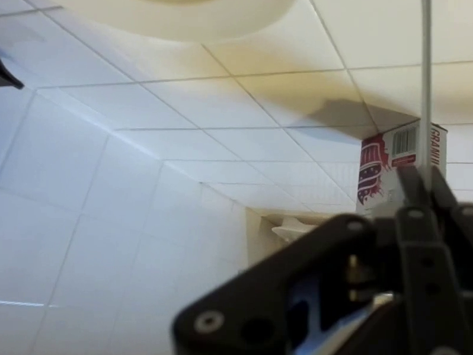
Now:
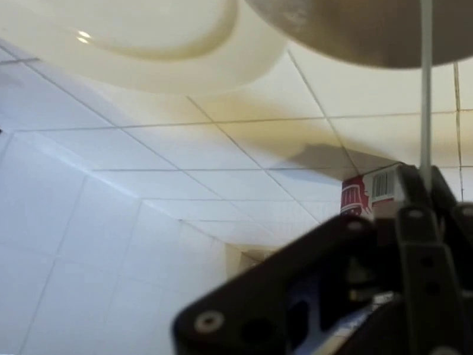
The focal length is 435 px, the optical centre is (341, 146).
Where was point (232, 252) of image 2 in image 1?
[252, 216]
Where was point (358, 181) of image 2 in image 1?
[378, 139]
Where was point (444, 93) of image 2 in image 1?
[471, 40]
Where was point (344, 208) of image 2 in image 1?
[363, 167]
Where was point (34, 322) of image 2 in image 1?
[62, 274]
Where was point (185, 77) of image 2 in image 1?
[201, 22]
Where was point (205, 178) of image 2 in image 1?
[224, 137]
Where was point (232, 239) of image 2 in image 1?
[252, 202]
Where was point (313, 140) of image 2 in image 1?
[332, 95]
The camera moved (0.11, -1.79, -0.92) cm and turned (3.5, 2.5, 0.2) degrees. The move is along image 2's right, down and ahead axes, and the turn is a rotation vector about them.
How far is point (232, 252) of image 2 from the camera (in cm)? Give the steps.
Same point in image 1: (252, 216)
Lens distortion: small
With the camera's turn undone = (252, 216) rotated by (-3.5, -2.5, -0.2) degrees = (231, 245)
Disparity in y = 245 - 252 = -7 px, too small to triangulate
Estimated depth ≈ 94.1 cm
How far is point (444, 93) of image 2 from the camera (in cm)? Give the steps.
Same point in image 1: (471, 40)
Lens distortion: small
With the camera's turn undone = (471, 40) rotated by (-3.5, -2.5, -0.2) degrees = (449, 68)
Disparity in y = 68 - 93 = -25 px
Pixels from centre = 68 - 146 = -78 px
Depth = (focal length · move down - pixels from centre · move ahead) / disparity = (435 · (-1.79) - (-78) · (-0.92)) / (-25) = (-778.65 - 71.76) / (-25) = -850.41 / (-25) = 34.0 cm
